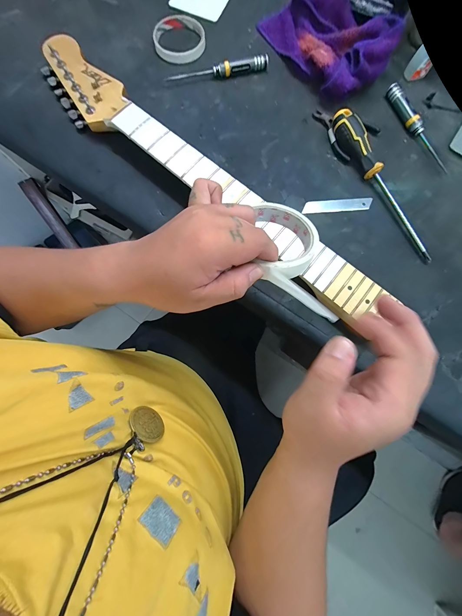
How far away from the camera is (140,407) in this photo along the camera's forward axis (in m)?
0.284

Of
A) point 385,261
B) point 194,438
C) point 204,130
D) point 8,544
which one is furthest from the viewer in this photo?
point 204,130

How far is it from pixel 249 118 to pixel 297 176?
0.421 ft

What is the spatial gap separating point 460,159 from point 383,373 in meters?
0.421

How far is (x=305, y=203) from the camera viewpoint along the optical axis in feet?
1.179

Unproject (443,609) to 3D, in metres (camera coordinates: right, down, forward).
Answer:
(0.786, 1.116, 0.901)

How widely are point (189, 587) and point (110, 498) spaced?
0.299 feet

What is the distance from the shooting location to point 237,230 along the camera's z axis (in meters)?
0.190

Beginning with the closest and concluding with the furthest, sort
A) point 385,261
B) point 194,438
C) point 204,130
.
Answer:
point 194,438, point 385,261, point 204,130

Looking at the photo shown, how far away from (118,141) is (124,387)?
1.218ft

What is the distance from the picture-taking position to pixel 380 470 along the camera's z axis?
1.103m

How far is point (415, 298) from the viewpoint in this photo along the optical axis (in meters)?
0.331

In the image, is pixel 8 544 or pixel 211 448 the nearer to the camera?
pixel 8 544

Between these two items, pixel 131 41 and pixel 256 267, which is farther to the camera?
pixel 131 41

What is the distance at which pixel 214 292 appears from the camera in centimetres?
19.9

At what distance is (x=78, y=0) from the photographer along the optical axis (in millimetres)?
433

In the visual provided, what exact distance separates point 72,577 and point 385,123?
24.16 inches

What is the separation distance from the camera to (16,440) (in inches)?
6.51

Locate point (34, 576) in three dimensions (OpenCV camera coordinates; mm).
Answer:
(-109, 148, 134)

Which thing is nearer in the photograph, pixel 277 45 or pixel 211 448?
pixel 211 448

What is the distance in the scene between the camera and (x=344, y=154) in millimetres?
367

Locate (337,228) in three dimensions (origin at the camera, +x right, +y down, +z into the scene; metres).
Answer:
(0.155, -0.116, 0.354)

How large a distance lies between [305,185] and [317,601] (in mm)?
485
